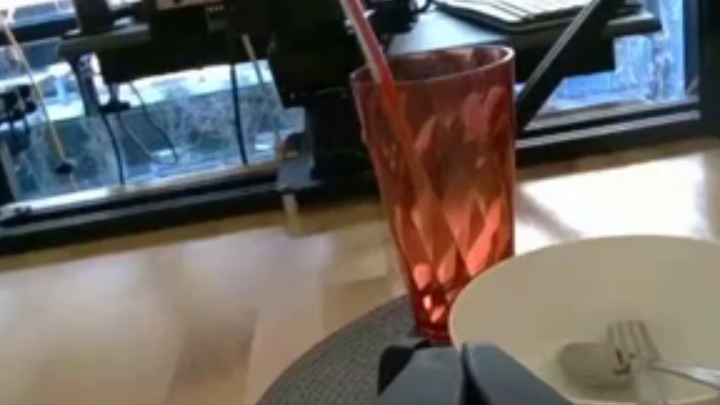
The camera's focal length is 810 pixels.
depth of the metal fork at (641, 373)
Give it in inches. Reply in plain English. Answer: In this image, the depth of the metal fork at (641, 373) is roughly 14.4 in.
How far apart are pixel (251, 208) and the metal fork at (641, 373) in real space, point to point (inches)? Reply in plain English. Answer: Between pixel (251, 208) and the metal fork at (641, 373), the distance is 18.7 in.
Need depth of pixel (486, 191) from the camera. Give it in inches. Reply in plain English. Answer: Pixel (486, 191) lies at roughly 17.4 in from the camera.
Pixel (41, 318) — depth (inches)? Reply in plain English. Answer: In camera coordinates, pixel (41, 318) has a depth of 24.6 in.
